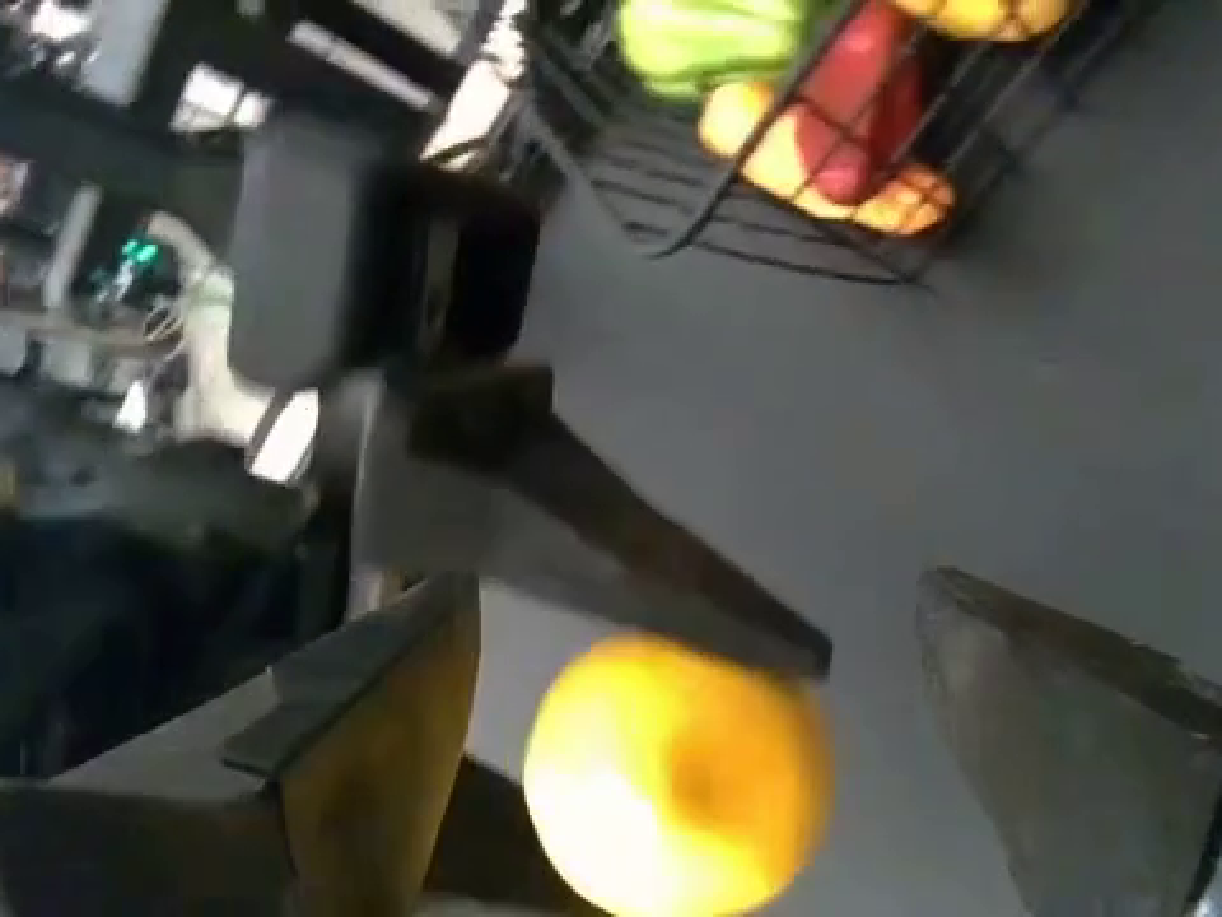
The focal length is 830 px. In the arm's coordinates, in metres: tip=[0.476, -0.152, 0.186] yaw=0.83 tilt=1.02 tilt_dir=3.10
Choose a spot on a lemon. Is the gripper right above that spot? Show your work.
Lemon: pixel (678, 747)
Going straight down, the gripper lands at: (807, 628)
Gap right in the picture ~ -0.016 m
Gap up in the picture ~ -0.017 m
Picture right, in the arm's axes = (cos(yaw), sin(yaw)) = (cos(0.83), sin(0.83)) = (0.675, 0.738)
Picture up, in the arm's axes = (-sin(yaw), cos(yaw)) = (-0.738, 0.675)
Move = gap right * picture right + gap up * picture up = -0.016 * (0.675, 0.738) + (-0.017) * (-0.738, 0.675) = (0.002, -0.023) m
Goal = tip + move = (0.476, -0.152) + (0.002, -0.023) = (0.478, -0.175) m
Distance to move = sqrt(0.002**2 + (-0.023)**2) = 0.023 m
Lined up (within 0.02 m)? 0.023 >= 0.02, so no
